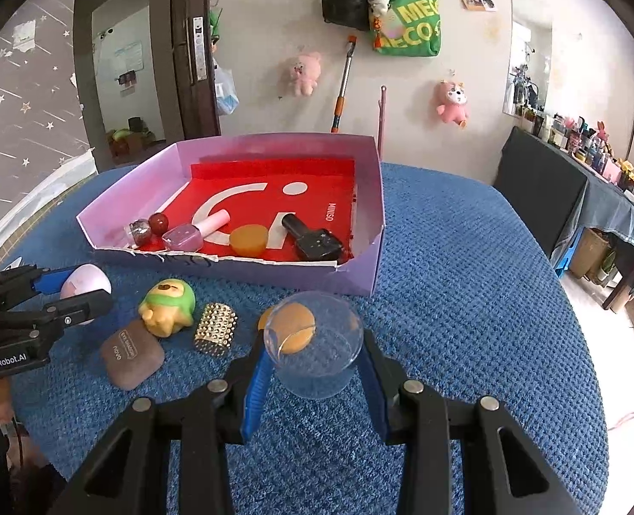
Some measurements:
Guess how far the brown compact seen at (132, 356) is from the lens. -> 13.9cm
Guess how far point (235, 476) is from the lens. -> 10.3cm
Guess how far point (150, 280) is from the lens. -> 21.9cm
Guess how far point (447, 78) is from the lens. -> 98.1cm
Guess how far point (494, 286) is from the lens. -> 21.0cm
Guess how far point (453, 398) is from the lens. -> 13.6cm
